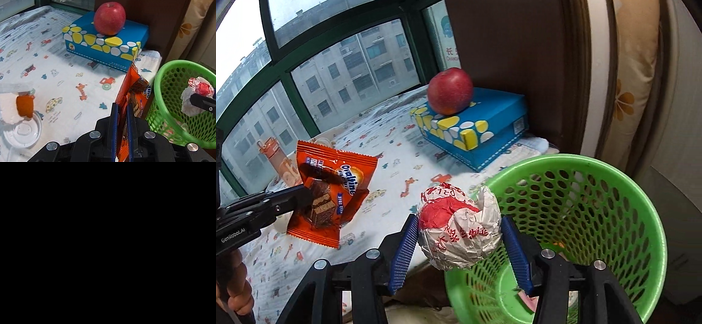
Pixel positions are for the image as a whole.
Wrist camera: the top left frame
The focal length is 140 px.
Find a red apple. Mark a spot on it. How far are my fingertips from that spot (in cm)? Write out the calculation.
Where the fingertips would meet: pixel (122, 108), depth ~ 13.1 cm
Red apple: pixel (109, 17), depth ~ 31.4 cm
Forward = object depth - fingertip depth = 31.4 - 13.1 = 18.3 cm
Right of the fingertips ~ -3.1 cm
Down from the fingertips ~ -16.4 cm
Straight-line distance = sqrt(forward**2 + right**2 + down**2) = sqrt(18.3**2 + (-3.1)**2 + (-16.4)**2) = 24.8 cm
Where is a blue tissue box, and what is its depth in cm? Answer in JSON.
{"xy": [104, 41], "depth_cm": 33.8}
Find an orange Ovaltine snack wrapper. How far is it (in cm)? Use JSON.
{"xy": [135, 84], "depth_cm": 12.4}
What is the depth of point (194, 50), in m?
0.797
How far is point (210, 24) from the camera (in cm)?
61.4
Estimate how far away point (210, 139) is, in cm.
32.1
